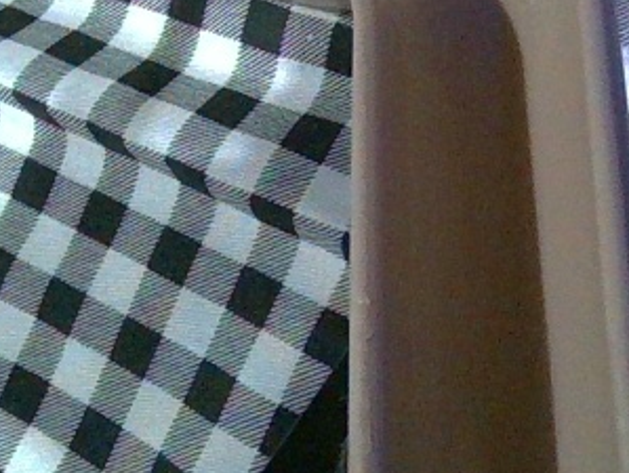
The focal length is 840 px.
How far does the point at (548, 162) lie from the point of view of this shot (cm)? 9.0 cm
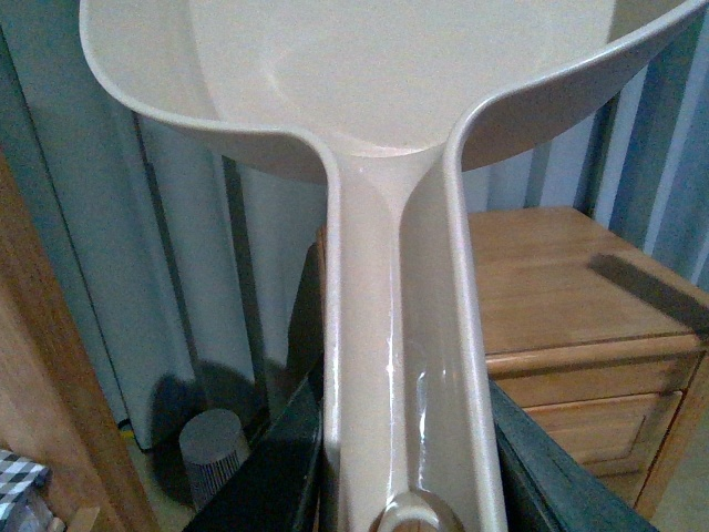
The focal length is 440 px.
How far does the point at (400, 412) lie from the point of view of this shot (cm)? 8.8 cm
